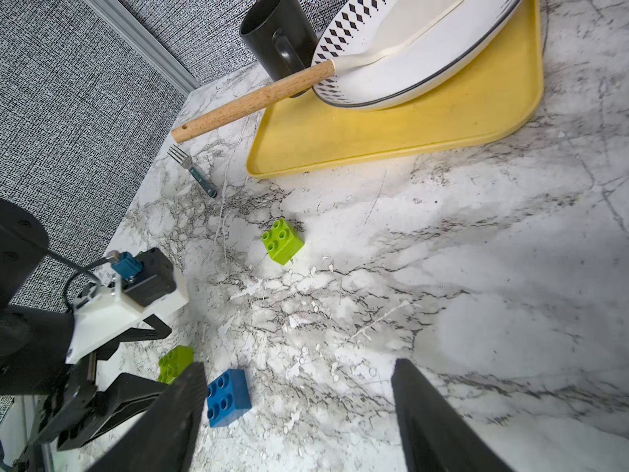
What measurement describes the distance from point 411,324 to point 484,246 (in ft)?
0.230

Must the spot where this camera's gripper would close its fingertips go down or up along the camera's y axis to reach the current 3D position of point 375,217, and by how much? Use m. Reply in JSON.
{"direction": "up", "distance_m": 0.064}

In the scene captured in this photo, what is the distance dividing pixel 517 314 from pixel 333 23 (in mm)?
353

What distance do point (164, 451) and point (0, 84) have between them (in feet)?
2.626

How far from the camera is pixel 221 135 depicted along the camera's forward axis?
489mm

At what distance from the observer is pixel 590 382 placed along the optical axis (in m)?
0.141

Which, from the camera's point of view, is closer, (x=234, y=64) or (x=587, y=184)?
(x=587, y=184)

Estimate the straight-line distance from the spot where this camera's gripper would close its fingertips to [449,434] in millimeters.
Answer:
48

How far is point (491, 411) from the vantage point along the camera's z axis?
155mm

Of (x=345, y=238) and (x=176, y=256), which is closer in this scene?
(x=345, y=238)

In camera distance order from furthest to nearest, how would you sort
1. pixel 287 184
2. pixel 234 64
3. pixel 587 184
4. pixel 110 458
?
pixel 234 64
pixel 287 184
pixel 587 184
pixel 110 458

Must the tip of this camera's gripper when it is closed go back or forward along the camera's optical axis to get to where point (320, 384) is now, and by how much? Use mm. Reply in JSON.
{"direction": "forward", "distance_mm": 114}

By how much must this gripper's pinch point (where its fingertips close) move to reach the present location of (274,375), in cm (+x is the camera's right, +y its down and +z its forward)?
(-3.0, 6.6, 13.8)

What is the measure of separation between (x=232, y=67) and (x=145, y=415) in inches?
28.76

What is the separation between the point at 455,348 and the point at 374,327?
5.3 cm

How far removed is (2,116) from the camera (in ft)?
1.598

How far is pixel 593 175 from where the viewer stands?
0.564 ft

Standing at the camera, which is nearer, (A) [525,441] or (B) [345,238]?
(A) [525,441]

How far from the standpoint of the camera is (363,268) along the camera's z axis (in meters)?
0.229

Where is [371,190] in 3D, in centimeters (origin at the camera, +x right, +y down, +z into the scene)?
(5.3, -4.1, 25.4)

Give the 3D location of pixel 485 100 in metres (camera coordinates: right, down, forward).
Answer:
(0.139, -0.103, 0.224)

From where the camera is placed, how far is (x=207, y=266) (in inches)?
13.86

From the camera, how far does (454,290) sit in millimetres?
187

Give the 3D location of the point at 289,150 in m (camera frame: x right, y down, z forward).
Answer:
(-0.034, -0.105, 0.344)

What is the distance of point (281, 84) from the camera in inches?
10.88

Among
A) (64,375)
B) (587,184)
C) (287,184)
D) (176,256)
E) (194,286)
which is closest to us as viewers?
(587,184)

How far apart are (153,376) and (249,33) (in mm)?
419
